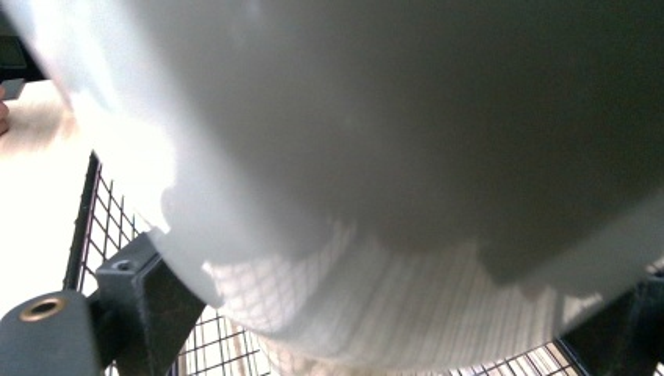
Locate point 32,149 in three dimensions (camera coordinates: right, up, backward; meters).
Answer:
(-0.274, 0.035, -0.309)

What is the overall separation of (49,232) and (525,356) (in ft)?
1.058

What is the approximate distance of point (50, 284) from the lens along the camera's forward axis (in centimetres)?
21.6

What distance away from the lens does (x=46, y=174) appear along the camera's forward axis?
286mm

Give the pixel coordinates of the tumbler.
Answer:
(392, 157)

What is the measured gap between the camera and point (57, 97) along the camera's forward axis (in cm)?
37.0

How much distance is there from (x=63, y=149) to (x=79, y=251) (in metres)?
0.261

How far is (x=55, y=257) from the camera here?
230mm

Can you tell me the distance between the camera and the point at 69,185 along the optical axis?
278 mm

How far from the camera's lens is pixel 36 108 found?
1.164 feet

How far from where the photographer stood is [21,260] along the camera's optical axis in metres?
0.228

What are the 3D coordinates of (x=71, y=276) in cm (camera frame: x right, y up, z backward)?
(-7.6, -2.6, -9.9)

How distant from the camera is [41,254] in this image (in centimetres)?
23.2
